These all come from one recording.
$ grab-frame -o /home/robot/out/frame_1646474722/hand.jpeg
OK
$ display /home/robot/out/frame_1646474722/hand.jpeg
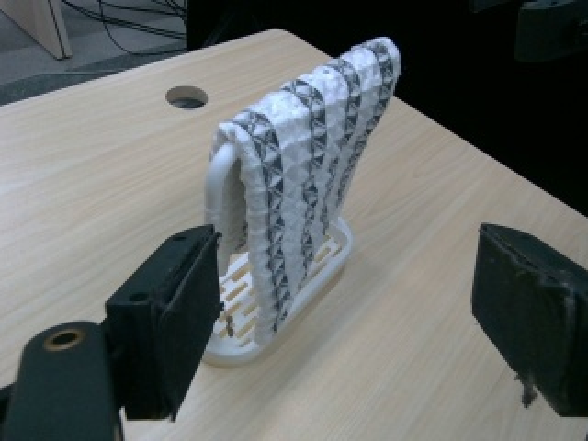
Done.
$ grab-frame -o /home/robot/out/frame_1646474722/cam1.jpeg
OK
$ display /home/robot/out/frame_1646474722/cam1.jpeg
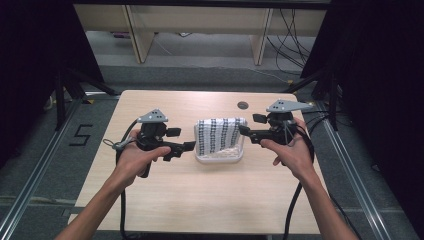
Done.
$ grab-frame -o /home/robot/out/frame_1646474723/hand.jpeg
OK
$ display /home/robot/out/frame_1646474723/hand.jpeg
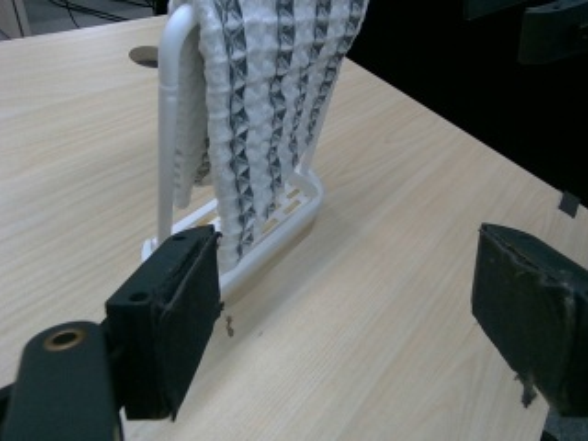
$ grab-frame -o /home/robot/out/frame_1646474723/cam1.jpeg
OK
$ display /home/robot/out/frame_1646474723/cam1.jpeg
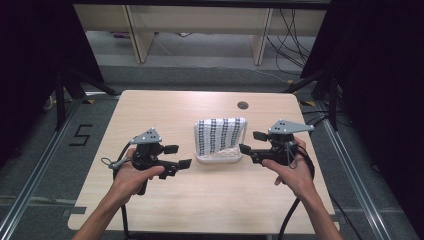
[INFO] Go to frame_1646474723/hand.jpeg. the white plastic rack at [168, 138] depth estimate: 17.0 cm
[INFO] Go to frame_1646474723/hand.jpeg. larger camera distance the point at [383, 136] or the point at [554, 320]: The point at [383, 136]
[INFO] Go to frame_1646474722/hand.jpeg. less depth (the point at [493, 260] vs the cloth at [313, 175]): The point at [493, 260]
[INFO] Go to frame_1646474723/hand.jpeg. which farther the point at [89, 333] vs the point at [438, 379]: The point at [438, 379]
